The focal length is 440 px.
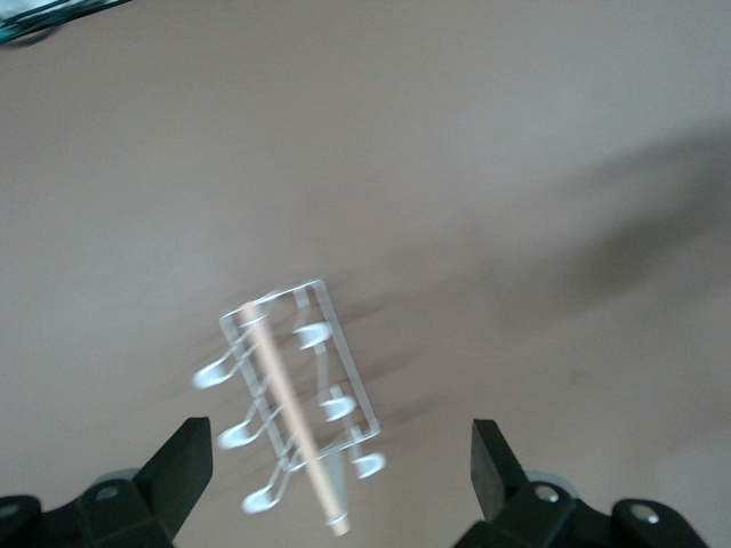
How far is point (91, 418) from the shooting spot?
1.884ft

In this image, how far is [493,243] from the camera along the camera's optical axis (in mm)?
615

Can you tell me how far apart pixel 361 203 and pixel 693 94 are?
506mm

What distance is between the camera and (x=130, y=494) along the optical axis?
104 millimetres

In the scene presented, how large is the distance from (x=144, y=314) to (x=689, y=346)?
2.554 feet

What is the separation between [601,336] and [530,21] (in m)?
0.453

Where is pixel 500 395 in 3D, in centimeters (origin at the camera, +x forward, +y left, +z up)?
(63.1, -18.8, -16.7)

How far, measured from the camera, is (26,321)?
55.8 cm

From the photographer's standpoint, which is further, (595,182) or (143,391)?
(595,182)

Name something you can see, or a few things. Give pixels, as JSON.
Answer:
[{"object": "holder", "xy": [300, 407]}]

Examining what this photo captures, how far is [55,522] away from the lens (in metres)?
0.101

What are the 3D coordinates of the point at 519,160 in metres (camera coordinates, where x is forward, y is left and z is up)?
(0.611, -0.208, 0.164)

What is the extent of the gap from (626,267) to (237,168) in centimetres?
56.3

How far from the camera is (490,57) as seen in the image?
597mm

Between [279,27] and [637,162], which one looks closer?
[279,27]

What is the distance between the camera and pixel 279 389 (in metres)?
0.425

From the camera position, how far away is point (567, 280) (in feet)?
2.067
